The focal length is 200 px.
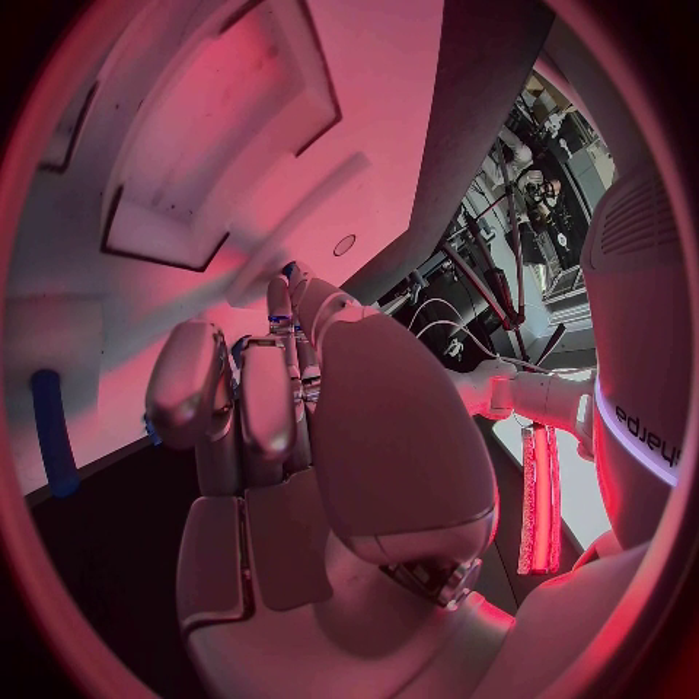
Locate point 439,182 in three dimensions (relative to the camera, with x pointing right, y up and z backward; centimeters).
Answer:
(10.9, 15.2, -17.7)

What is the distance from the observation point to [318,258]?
153mm

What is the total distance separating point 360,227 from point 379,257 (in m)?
0.13

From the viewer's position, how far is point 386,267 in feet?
1.15

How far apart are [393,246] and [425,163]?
146mm

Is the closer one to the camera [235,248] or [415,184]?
[235,248]

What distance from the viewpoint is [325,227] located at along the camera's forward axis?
12.5cm

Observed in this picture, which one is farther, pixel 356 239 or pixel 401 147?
pixel 356 239

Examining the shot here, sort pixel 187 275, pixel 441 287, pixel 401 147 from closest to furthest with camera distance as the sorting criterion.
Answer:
pixel 187 275 < pixel 401 147 < pixel 441 287

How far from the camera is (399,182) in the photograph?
0.444ft

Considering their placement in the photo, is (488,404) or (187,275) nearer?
(187,275)

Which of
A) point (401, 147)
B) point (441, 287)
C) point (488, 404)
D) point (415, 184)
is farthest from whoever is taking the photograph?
point (441, 287)

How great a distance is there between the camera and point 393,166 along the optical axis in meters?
0.11

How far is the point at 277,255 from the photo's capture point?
11.6cm

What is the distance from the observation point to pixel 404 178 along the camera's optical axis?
13.4 cm

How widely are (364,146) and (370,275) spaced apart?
0.25 m

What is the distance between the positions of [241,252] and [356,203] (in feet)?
0.27

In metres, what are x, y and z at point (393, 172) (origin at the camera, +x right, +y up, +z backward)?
(0.037, 0.104, -0.119)

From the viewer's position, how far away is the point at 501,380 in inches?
14.80

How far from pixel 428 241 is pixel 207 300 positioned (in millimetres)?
429

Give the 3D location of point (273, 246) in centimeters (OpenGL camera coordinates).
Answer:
(-4.2, 4.9, -10.6)

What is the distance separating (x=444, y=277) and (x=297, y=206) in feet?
4.86

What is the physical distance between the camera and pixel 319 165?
0.260ft
